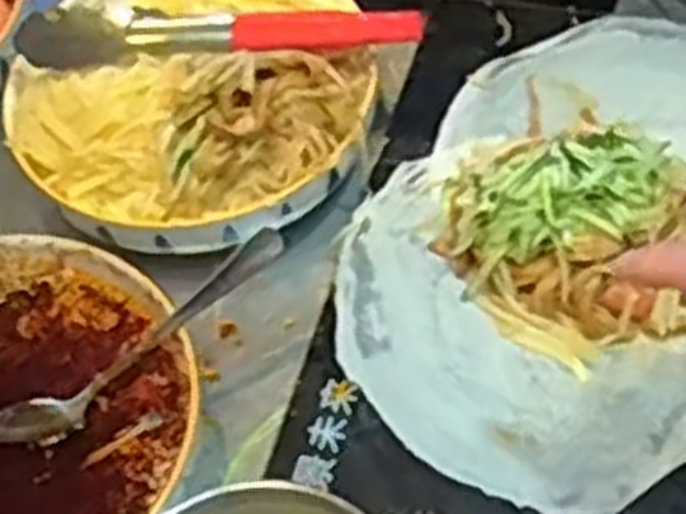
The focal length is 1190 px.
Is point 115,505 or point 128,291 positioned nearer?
point 115,505

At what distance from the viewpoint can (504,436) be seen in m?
0.611

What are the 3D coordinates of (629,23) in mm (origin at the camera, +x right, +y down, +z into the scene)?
(186, -152, 774)

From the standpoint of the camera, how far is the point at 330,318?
2.200 feet

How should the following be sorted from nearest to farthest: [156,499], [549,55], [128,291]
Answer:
[156,499]
[128,291]
[549,55]

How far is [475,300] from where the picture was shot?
2.171 ft

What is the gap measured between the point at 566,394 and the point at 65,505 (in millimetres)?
261

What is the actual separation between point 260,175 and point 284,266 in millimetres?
63

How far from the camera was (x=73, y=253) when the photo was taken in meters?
0.669

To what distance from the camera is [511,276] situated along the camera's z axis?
2.121 feet

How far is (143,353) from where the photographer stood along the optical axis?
63.8 centimetres

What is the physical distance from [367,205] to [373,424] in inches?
5.66

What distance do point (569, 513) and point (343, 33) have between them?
0.305 m

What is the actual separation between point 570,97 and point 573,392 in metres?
0.205

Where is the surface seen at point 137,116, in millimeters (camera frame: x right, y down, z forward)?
(-116, -80, 676)

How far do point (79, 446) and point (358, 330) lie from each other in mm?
162

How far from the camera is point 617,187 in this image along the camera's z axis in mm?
633

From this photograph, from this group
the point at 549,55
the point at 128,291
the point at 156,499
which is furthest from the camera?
the point at 549,55

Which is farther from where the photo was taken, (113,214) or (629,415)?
(113,214)

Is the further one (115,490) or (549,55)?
(549,55)

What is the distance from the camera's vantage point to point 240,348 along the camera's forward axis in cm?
69.4

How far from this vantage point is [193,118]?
66.6cm

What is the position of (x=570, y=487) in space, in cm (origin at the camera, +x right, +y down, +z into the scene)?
(11.3, 11.4, 59.2)
